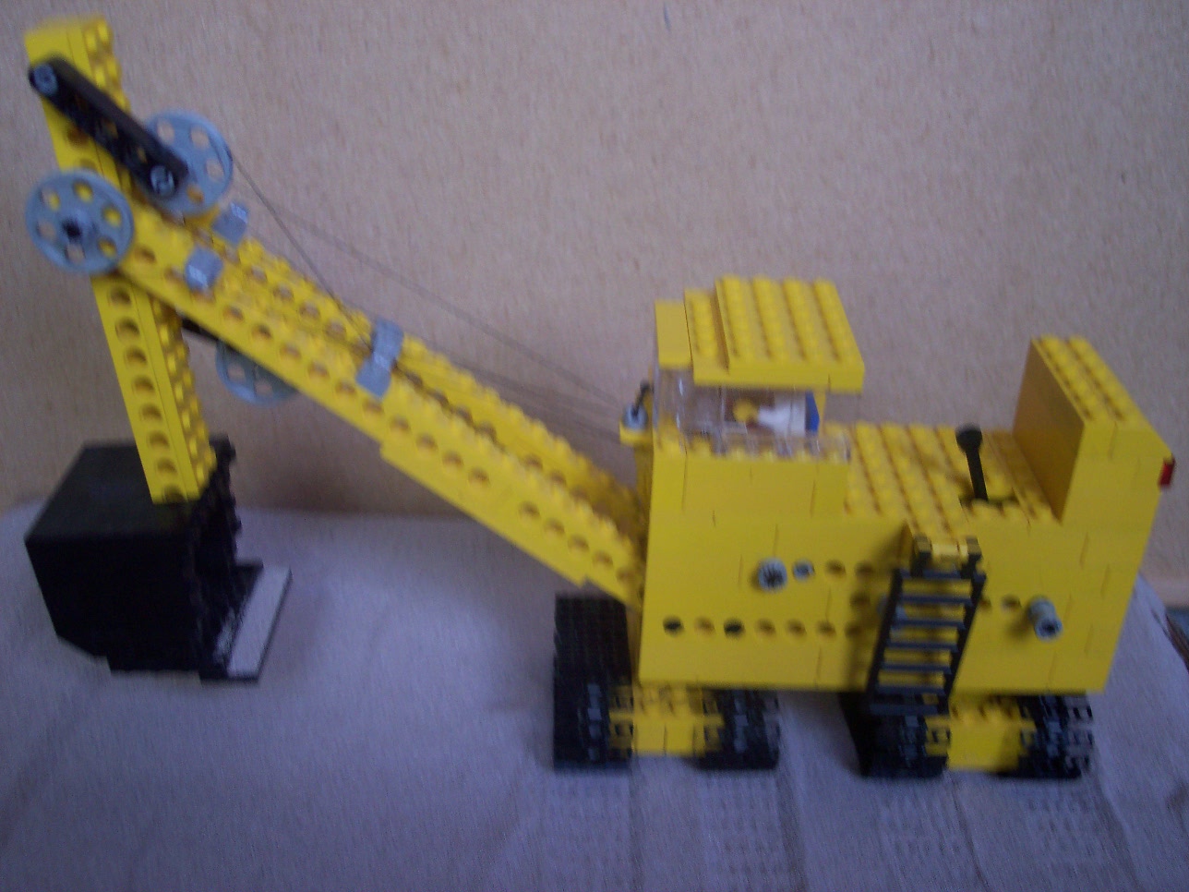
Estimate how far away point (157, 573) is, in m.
0.339
